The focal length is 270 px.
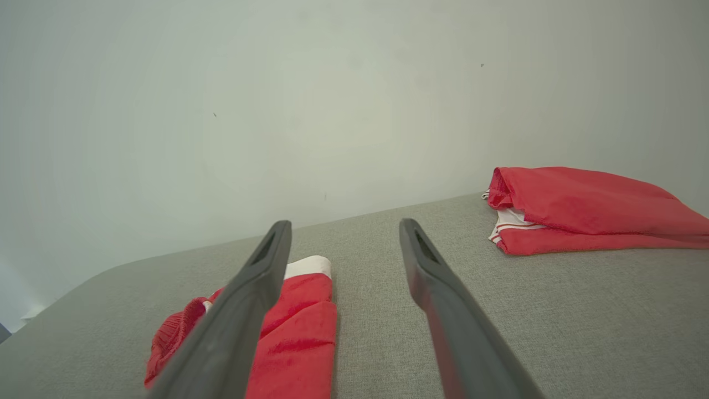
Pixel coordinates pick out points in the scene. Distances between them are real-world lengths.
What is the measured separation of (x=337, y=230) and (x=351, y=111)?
0.280 m

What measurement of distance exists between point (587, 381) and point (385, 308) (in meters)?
0.163

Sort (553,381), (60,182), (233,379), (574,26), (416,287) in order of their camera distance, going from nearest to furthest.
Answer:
(233,379) < (416,287) < (553,381) < (574,26) < (60,182)

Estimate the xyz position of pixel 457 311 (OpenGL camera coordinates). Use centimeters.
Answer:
(2.6, -2.3, -6.9)

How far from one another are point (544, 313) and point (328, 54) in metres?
0.562

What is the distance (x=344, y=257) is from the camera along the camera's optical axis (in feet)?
1.220

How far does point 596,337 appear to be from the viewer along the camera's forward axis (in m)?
0.201

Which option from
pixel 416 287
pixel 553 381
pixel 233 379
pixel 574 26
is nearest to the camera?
pixel 233 379

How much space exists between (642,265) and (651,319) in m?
0.072

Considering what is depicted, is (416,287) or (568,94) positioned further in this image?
(568,94)

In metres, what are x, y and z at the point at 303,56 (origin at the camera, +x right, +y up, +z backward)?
(-0.102, 0.332, -0.545)

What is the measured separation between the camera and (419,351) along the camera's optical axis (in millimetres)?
227

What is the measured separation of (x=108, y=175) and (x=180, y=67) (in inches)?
14.17

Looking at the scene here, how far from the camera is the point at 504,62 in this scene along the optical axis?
524 millimetres

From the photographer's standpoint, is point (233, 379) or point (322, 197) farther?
point (322, 197)

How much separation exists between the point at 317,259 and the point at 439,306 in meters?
0.246

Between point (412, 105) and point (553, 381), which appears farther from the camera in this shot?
point (412, 105)

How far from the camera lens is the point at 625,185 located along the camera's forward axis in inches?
13.01

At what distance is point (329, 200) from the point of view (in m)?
0.670

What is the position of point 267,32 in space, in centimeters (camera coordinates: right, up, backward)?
(-17.4, 37.4, -53.3)

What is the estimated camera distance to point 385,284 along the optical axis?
30.4 centimetres

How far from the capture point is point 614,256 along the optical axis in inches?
10.46

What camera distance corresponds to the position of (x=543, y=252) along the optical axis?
0.953 feet
